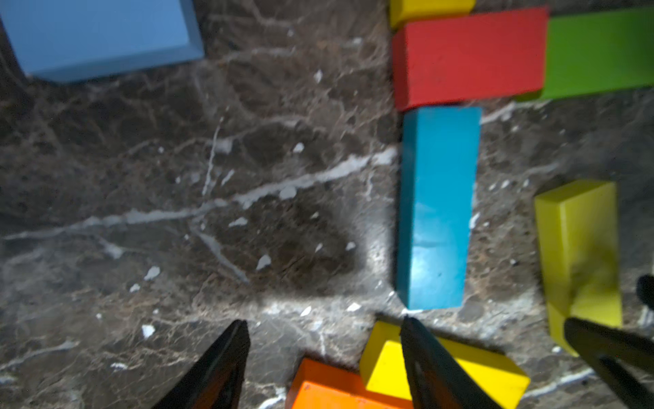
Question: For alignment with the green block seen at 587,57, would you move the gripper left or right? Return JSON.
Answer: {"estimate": "right"}

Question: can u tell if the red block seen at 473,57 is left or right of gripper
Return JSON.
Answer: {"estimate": "right"}

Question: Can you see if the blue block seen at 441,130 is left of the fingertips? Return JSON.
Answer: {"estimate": false}

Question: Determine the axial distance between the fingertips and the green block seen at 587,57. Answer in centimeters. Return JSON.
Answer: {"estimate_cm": 4.9}

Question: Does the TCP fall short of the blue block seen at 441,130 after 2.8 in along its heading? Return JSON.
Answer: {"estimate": false}

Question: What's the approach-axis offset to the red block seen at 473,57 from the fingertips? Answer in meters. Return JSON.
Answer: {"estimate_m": 0.044}

